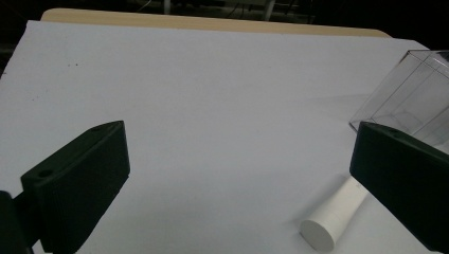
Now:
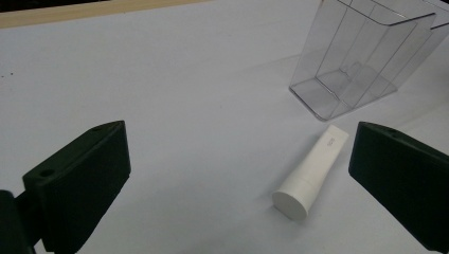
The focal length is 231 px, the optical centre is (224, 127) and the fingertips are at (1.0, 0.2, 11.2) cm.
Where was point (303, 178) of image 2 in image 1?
[333, 211]
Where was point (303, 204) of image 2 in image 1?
[332, 235]
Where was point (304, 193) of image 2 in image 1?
[333, 224]
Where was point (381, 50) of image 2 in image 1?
[430, 104]
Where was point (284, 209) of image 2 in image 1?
[310, 238]
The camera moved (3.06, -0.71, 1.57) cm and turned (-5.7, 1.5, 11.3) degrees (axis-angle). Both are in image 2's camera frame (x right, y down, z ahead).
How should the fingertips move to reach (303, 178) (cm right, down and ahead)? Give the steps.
Match in image 1: (333, 211)
Lens distortion: small
Without the rotation = (333, 211) rotated by (5.7, -1.5, -11.3) degrees = (335, 164)
Parallax in x = 335 - 303 = 32 px
Pixels from centre = 335 - 224 = 111 px
Depth = (focal length * move right - pixels from centre * move ahead) / parallax = (231 * 3.06 - 111 * 1.57) / 32 = (706.86 - 174.27) / 32 = 532.59 / 32 = 16.6 cm
Right of the camera = (x - centre x) * depth / focal length = (303 - 224) * 16.6 / 231 = 5.7 cm
Down from the camera = (y - centre y) * depth / focal length = (178 - 127) * 16.6 / 231 = 3.7 cm
From the fingertips = (right, down, depth) - fingertips = (5.7, 3.7, 16.6) - (1.0, 0.2, 11.2) = (4.7, 3.5, 5.4) cm
Would closing now pinch that exact spot? no
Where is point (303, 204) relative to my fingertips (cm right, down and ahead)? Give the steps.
Match in image 1: (332, 235)
Lens distortion: small
Without the rotation = (332, 235) rotated by (5.7, -1.5, -11.3) degrees = (337, 186)
Parallax in x = 337 - 303 = 34 px
Pixels from centre = 337 - 224 = 113 px
Depth = (focal length * move right - pixels from centre * move ahead) / parallax = (231 * 3.06 - 113 * 1.57) / 34 = (706.86 - 177.41) / 34 = 529.45 / 34 = 15.6 cm
Right of the camera = (x - centre x) * depth / focal length = (303 - 224) * 15.6 / 231 = 5.3 cm
Down from the camera = (y - centre y) * depth / focal length = (204 - 127) * 15.6 / 231 = 5.2 cm
From the fingertips = (right, down, depth) - fingertips = (5.3, 5.2, 15.6) - (1.0, 0.2, 11.2) = (4.3, 5.0, 4.4) cm
Would closing now pinch that exact spot? no
